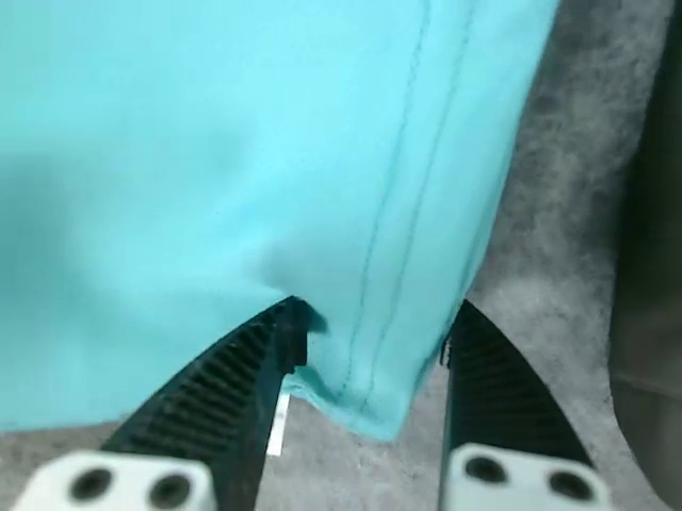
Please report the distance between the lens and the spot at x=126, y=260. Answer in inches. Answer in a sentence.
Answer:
The depth is 5 inches.
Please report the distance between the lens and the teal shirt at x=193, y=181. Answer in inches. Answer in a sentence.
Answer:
The depth is 5 inches.
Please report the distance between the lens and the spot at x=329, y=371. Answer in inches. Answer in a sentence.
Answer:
The depth is 6 inches.
